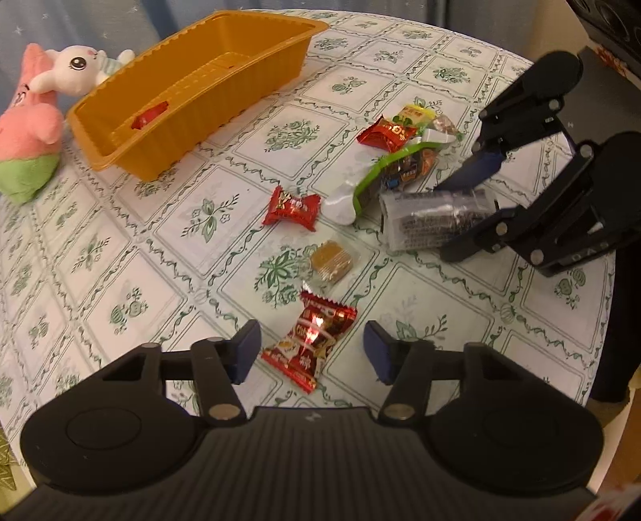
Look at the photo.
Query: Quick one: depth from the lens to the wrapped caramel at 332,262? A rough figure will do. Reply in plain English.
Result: From where the picture was taken, the wrapped caramel at 332,262 is about 0.18 m away.
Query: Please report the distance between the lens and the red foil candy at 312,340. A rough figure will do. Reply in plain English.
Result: The camera is separated from the red foil candy at 312,340 by 0.15 m.
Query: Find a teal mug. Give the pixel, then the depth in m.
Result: This photo doesn't show any teal mug.
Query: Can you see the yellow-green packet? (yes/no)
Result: Yes.
